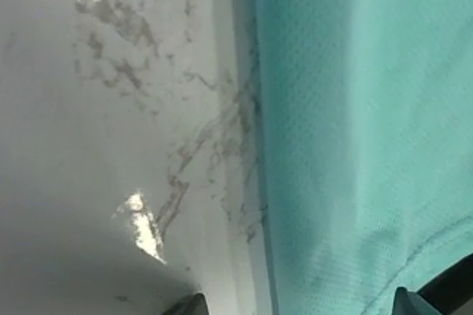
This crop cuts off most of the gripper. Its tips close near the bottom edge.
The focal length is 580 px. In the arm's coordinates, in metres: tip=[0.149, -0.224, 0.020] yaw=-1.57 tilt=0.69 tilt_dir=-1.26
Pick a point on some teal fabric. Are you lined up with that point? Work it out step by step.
Teal fabric: pixel (472, 39)
Spot straight below the gripper: (257, 271)
Offset right in the picture ≈ 0.072 m
Offset up in the picture ≈ 0.050 m
Picture right, in the arm's axes = (cos(yaw), sin(yaw)) = (cos(-1.57), sin(-1.57)) = (0.001, -1.000)
Picture up, in the arm's axes = (-sin(yaw), cos(yaw)) = (1.000, 0.001)
Move = offset right × picture right + offset up × picture up = 0.072 × (0.001, -1.000) + 0.050 × (1.000, 0.001) = (0.050, -0.072) m
Target = tip + move = (0.149, -0.224) + (0.050, -0.072) = (0.199, -0.296) m
Distance to move = √(0.050² + (-0.072)²) = 0.088 m
Lined up (within 0.02 m)? 0.088 ≥ 0.02, so no
